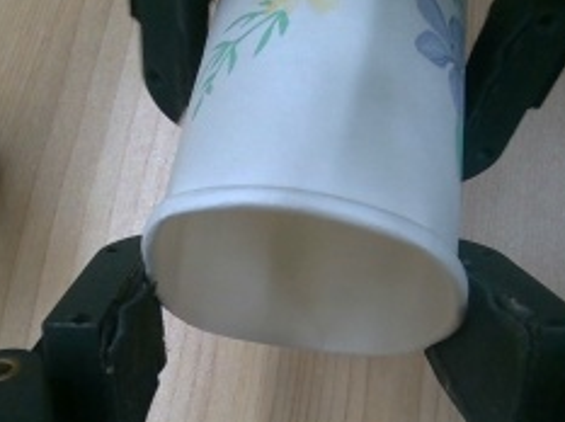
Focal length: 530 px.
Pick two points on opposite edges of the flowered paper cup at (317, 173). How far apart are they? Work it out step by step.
True size ≈ 4.3 cm
Edge pixels: (170, 173), (459, 173)
Apparent size = 459 - 170 = 289 px
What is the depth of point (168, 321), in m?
0.175
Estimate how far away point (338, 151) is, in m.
0.069
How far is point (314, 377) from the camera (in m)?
0.169
